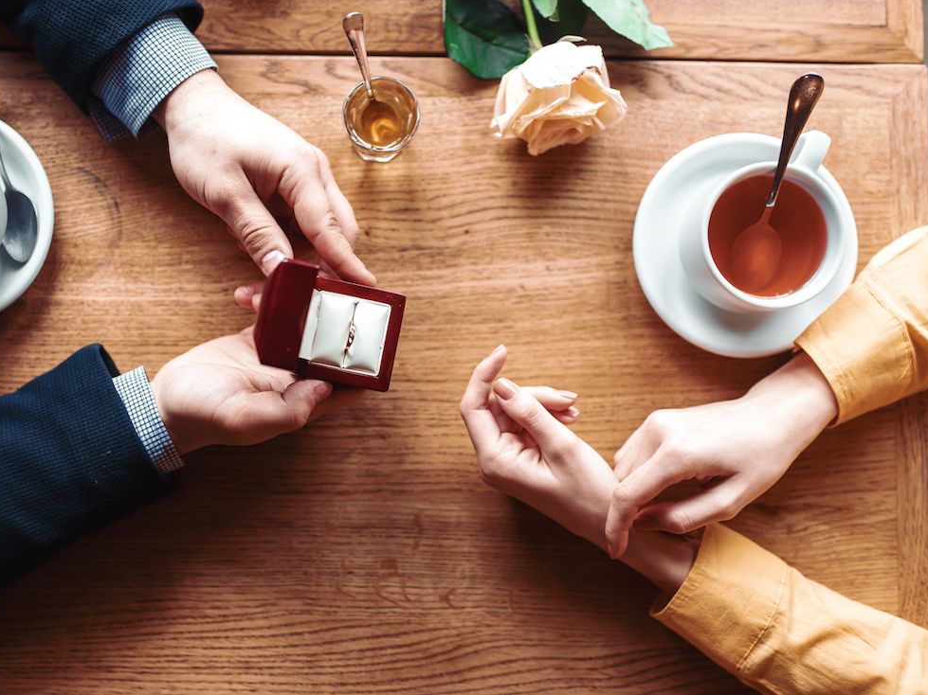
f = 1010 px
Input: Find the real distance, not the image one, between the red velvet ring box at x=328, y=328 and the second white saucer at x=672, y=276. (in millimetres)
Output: 274
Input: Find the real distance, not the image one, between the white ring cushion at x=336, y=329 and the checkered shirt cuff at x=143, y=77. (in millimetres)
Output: 256
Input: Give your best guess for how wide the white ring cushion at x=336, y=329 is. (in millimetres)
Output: 44
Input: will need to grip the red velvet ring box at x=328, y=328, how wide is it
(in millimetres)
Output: 57
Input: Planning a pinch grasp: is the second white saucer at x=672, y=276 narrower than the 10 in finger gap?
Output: Yes
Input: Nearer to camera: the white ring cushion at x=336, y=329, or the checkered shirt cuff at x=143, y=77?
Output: white ring cushion
